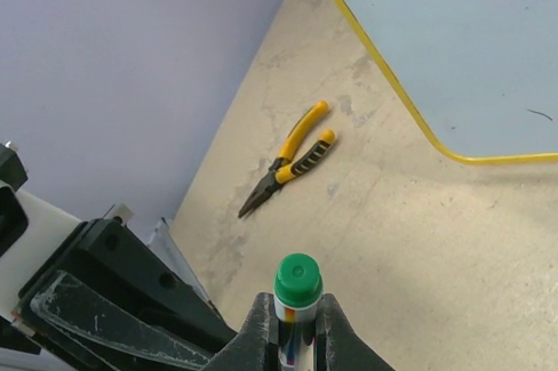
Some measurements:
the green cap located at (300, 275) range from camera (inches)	4.4
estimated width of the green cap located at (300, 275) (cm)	1.0
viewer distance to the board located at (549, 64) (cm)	22.8
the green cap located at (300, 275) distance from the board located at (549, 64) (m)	0.187
